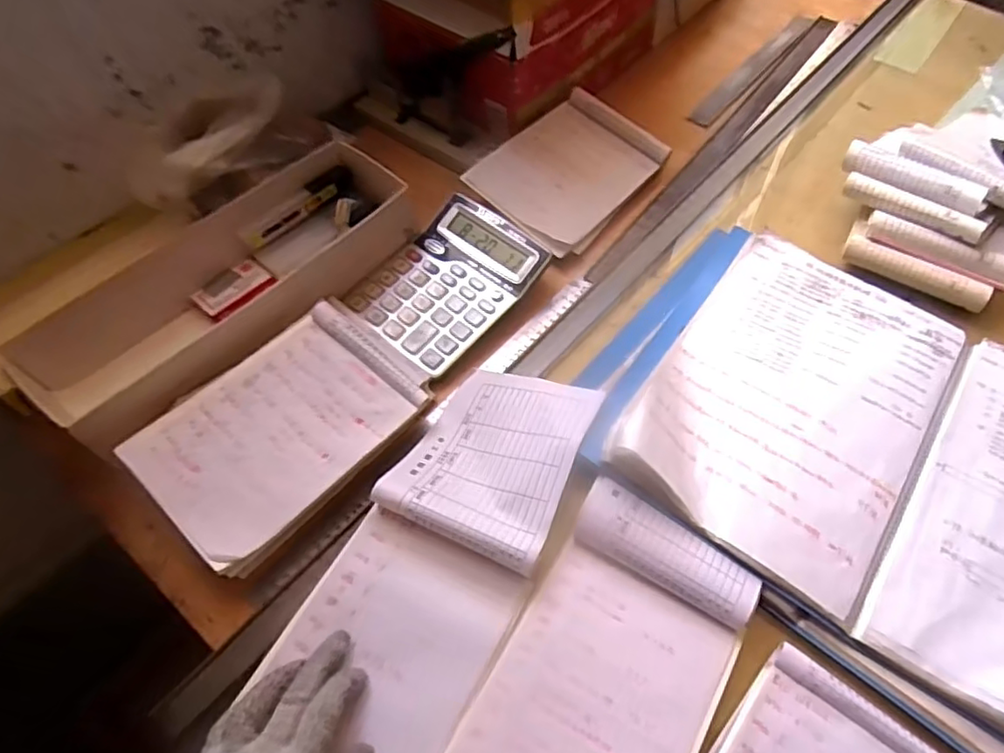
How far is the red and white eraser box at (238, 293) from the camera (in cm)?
60.8
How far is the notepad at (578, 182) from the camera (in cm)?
69.3
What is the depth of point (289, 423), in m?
0.496
